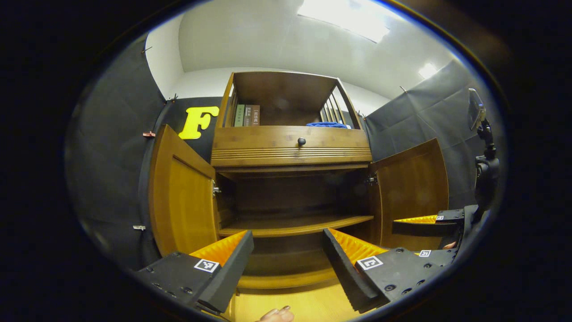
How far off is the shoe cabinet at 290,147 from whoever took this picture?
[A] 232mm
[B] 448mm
B
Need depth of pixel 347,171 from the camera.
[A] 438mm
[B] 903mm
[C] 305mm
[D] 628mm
D
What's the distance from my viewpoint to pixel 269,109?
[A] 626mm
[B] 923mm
B
